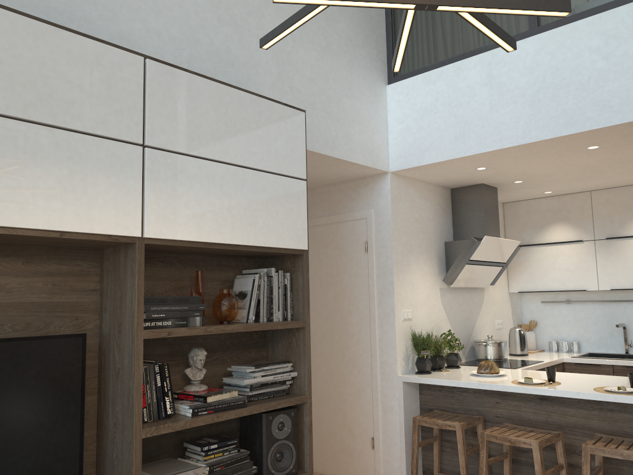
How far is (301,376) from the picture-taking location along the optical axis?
9.67ft

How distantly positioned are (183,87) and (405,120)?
7.08 feet

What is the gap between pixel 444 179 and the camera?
4.56m

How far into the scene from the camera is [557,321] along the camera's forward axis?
565 centimetres

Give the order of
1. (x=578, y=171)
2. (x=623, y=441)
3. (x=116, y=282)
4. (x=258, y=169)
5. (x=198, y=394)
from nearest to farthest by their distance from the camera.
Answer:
1. (x=116, y=282)
2. (x=198, y=394)
3. (x=258, y=169)
4. (x=623, y=441)
5. (x=578, y=171)

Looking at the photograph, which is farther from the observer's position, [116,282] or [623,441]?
[623,441]

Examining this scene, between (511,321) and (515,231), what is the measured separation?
94 cm

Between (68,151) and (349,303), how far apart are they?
2.80 m

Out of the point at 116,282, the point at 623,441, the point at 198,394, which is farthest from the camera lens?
the point at 623,441

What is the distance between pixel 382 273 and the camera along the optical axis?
13.9 feet

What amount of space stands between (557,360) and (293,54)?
11.5 feet

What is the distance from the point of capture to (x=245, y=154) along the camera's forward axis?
8.94 feet

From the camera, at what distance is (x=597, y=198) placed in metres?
5.18

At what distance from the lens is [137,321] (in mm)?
2229

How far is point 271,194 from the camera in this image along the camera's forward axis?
9.28ft

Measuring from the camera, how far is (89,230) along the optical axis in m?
2.10

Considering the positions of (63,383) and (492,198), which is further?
(492,198)

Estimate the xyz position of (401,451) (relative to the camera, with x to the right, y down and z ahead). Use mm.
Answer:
(624, 1568, 4024)

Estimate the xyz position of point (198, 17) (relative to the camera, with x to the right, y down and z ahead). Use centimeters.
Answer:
(-65, -121, 302)

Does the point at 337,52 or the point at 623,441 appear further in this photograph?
the point at 337,52

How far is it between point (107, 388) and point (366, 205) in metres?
2.60

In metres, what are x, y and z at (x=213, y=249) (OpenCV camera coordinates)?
(-0.49, 0.06, 2.61)

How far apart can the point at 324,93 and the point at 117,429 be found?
2.50m
